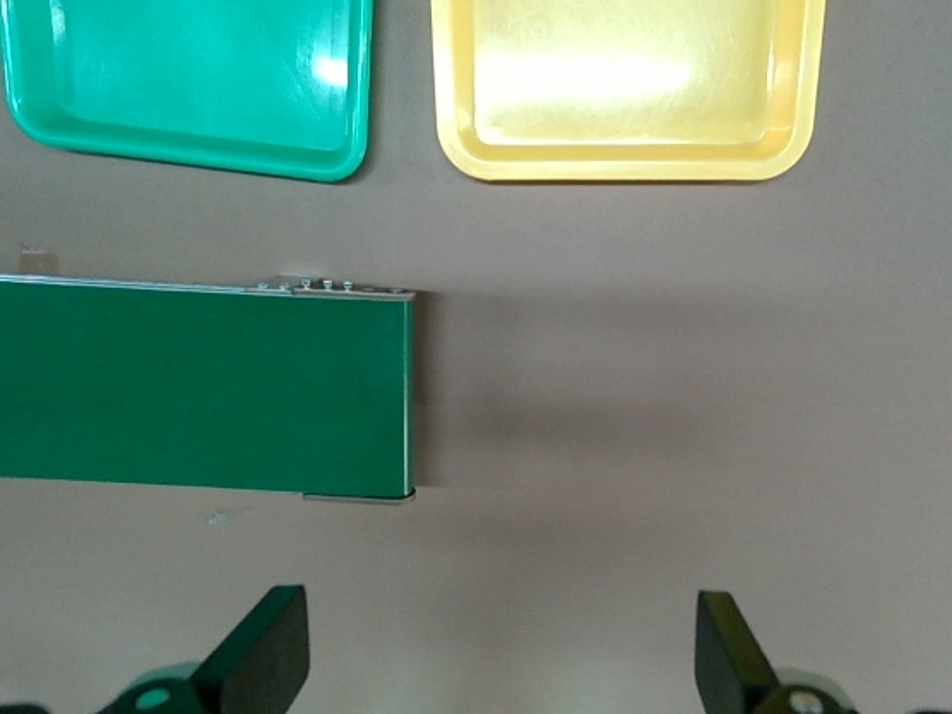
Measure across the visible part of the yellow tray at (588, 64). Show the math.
Real size ~ 26.3 cm
Opposite edges: (435, 66), (817, 66)
Apparent size = 817 - 435 = 382 px
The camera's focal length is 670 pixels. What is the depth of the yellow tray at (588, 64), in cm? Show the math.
Distance = focal length * real size / apparent size = 670 * 26.3 / 382 = 46.1 cm
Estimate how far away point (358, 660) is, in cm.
62.1
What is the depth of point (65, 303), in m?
0.456
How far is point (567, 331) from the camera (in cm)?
53.2
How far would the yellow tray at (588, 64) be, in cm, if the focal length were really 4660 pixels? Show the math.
Distance = focal length * real size / apparent size = 4660 * 26.3 / 382 = 320.8 cm
